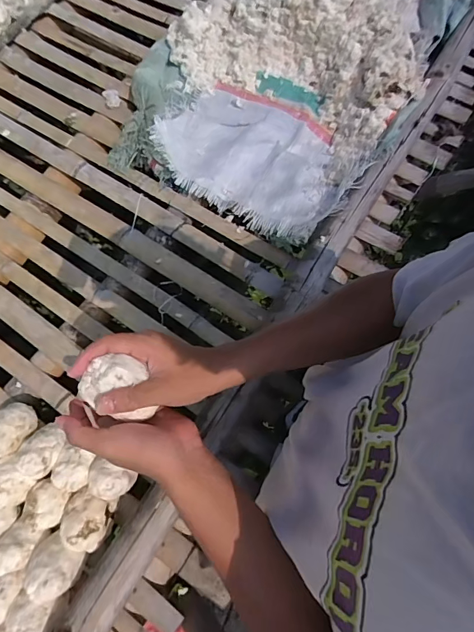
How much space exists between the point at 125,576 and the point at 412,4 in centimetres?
120.1

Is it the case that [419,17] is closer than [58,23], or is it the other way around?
[419,17]

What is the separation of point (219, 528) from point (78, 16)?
1238mm

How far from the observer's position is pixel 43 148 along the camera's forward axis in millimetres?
880

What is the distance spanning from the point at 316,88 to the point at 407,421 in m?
0.847

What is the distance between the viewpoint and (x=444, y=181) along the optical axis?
76.8cm

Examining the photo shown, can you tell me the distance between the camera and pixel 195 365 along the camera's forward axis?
41.7cm

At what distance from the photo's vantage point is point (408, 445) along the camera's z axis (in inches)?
9.92

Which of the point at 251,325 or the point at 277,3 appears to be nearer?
the point at 251,325

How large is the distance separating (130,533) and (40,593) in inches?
5.34

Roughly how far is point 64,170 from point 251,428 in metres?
0.649

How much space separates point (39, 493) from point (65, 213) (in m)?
0.529

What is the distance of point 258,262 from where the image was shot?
2.524 feet

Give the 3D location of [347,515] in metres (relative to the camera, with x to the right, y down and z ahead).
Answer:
(0.073, 0.132, 0.275)

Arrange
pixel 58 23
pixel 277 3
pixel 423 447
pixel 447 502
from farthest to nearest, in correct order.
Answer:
pixel 58 23, pixel 277 3, pixel 423 447, pixel 447 502

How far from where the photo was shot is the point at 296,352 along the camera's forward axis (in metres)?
0.446

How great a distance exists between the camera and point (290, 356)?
17.57 inches

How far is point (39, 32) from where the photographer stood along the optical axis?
1.059 m

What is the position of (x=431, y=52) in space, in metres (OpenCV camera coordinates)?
(0.406, -0.548, 0.867)

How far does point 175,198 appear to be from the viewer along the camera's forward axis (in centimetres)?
83.1

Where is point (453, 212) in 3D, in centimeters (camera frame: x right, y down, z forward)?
(84.0, -40.1, 161.2)

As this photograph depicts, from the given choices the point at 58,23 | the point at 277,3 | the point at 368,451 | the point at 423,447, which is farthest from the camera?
the point at 58,23

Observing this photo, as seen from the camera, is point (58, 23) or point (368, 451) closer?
point (368, 451)
